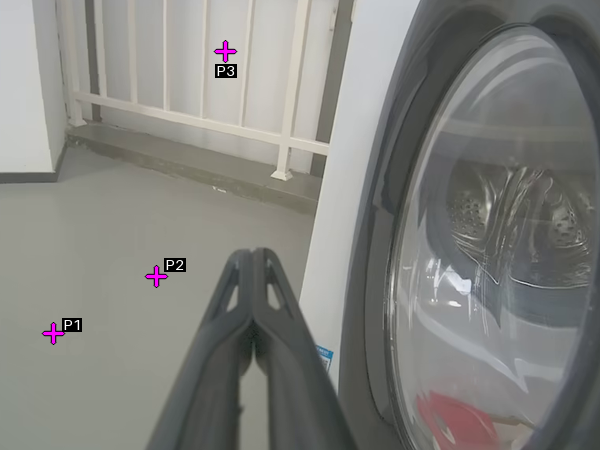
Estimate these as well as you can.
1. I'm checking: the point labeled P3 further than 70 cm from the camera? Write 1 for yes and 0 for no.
1
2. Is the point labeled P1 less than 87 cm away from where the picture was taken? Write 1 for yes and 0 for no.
1
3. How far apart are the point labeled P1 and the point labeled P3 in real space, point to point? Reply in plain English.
Close to 107.6 cm.
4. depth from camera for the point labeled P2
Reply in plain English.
About 90.6 cm.
